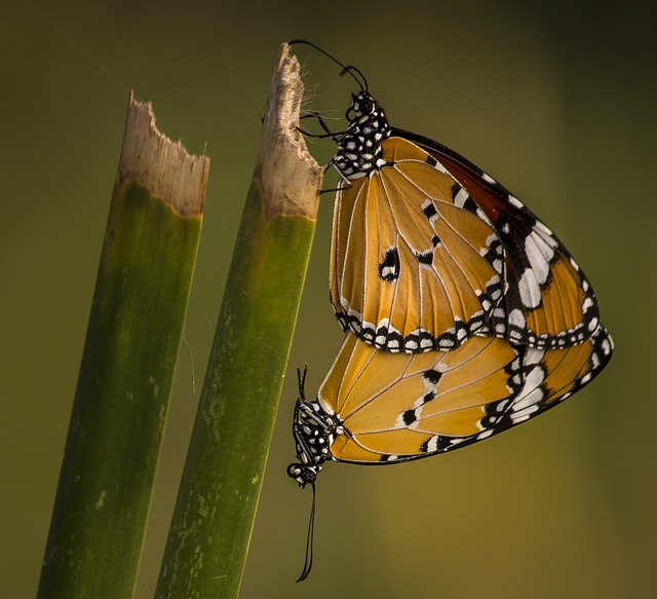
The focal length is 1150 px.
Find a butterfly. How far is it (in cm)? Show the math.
Location: (432, 399)
Edge pixels: (294, 429), (611, 352)
Size in the image = √((611 - 294)² + (429 - 352)²) = 326 px
True size ≈ 3.9 cm
Depth = focal length · true size / size in the image = 1150 · 3.9 / 326 = 13.8 cm
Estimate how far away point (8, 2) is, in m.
0.205
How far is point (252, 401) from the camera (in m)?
0.105
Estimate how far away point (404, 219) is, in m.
0.136
